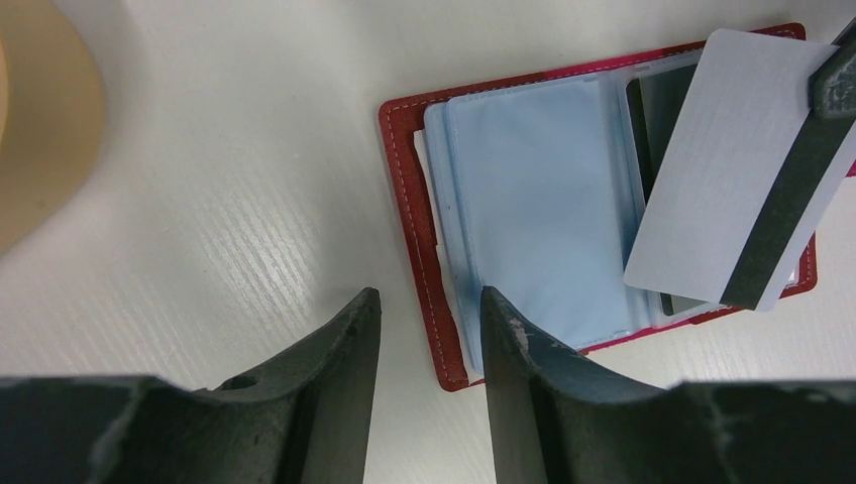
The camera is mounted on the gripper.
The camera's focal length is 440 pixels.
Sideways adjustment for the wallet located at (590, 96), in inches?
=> 2.1 inches to the right
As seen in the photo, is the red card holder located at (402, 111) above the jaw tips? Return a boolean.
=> True
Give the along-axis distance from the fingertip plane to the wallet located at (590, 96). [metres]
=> 0.048 metres
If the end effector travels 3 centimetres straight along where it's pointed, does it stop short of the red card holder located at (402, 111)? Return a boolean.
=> True
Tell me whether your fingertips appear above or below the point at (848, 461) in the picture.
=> Above
